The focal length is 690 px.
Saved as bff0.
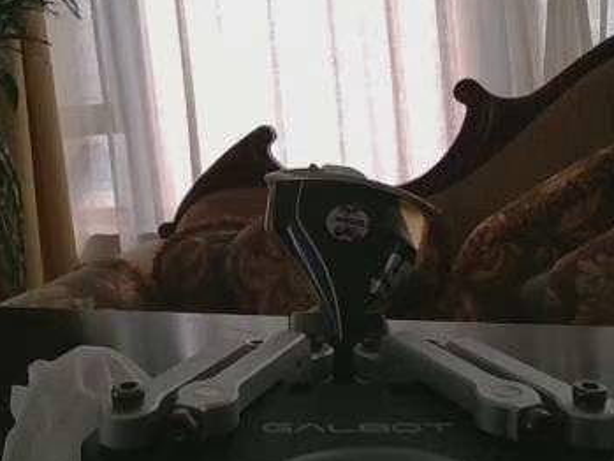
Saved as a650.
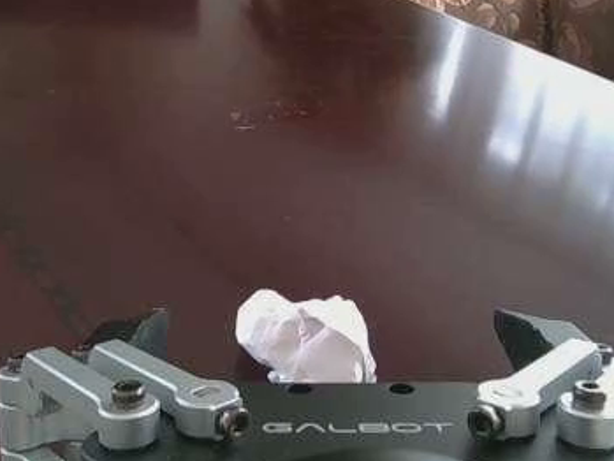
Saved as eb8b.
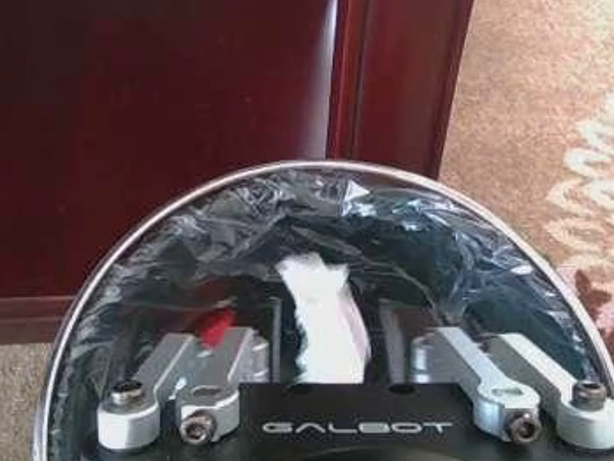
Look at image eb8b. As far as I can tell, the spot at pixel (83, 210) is 54 centimetres from the camera.
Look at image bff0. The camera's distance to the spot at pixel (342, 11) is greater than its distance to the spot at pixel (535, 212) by 88 centimetres.
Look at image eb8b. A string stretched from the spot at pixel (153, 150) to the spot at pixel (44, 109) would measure 11 centimetres.
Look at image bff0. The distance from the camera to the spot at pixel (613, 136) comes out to 148 centimetres.
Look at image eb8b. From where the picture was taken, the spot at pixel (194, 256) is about 33 centimetres away.
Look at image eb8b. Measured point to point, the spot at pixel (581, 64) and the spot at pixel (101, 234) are 58 centimetres apart.
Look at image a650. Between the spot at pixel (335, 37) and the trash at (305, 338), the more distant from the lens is the spot at pixel (335, 37).
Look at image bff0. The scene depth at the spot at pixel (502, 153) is 162 centimetres.
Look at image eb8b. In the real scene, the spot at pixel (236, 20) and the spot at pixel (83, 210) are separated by 25 centimetres, point to point.
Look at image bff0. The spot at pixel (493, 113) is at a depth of 163 centimetres.
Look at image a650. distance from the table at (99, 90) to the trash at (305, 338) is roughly 23 centimetres
